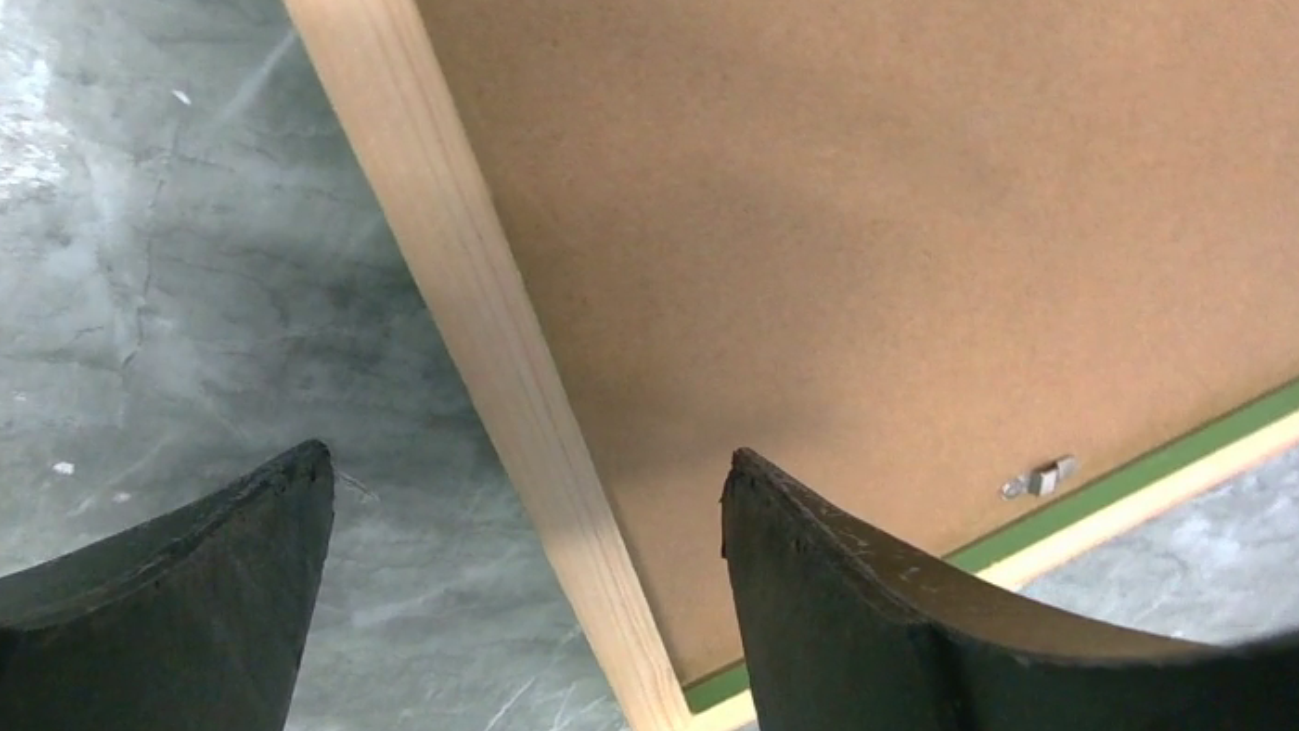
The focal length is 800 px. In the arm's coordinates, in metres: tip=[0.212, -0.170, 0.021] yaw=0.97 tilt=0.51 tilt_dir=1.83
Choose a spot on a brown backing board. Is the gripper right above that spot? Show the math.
Brown backing board: at (913, 160)
Going straight down, the gripper lands at: (527, 458)
Gap right in the picture ~ 0.073 m
Gap up in the picture ~ 0.050 m
Picture right, in the arm's axes = (cos(yaw), sin(yaw)) = (cos(0.97), sin(0.97)) = (0.565, 0.825)
Picture up, in the arm's axes = (-sin(yaw), cos(yaw)) = (-0.825, 0.565)
Move = gap right * picture right + gap up * picture up = 0.073 * (0.565, 0.825) + 0.050 * (-0.825, 0.565) = (0.000, 0.088) m
Goal = tip + move = (0.212, -0.170) + (0.000, 0.088) = (0.212, -0.082) m
Length of the move = sqrt(0.000**2 + 0.088**2) = 0.088 m
Lined up (within 0.02 m)? 0.088 >= 0.02, so no
